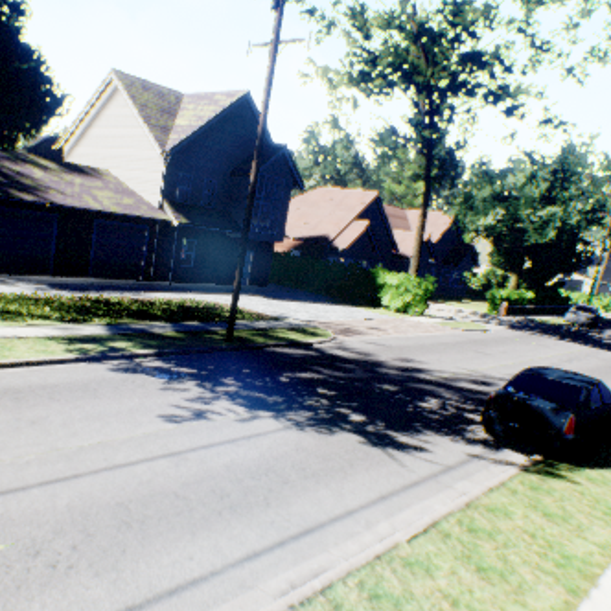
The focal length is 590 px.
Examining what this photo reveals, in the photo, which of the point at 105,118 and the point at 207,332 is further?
the point at 105,118

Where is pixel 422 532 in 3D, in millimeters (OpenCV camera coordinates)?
(1526, 3076, 8132)

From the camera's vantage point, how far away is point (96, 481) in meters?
7.78

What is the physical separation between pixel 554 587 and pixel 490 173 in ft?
166

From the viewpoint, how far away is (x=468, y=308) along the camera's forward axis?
49566mm

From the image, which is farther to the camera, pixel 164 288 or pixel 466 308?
pixel 466 308

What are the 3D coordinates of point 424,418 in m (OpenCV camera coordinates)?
(2.69, 2.67, 14.24)

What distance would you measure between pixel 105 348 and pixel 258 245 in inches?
950

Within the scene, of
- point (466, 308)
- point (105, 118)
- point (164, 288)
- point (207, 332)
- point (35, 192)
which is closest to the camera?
point (207, 332)

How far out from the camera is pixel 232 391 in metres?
13.5

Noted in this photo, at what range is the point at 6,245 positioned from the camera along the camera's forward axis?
81.3ft

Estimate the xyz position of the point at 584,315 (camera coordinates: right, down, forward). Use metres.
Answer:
(20.97, 0.89, 48.83)

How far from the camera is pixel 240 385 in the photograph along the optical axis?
1407 centimetres

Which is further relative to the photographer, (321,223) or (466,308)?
(466,308)

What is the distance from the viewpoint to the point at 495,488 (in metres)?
10.3

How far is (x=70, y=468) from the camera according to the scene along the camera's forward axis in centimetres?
800

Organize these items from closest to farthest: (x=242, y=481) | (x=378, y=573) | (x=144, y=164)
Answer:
(x=378, y=573), (x=242, y=481), (x=144, y=164)

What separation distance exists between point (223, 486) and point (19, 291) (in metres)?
16.6

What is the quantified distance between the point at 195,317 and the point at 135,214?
9275 millimetres

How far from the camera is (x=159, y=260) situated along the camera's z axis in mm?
31904

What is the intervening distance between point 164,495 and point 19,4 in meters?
72.1

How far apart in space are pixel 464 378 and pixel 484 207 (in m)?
34.8

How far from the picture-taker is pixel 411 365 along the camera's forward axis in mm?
20616
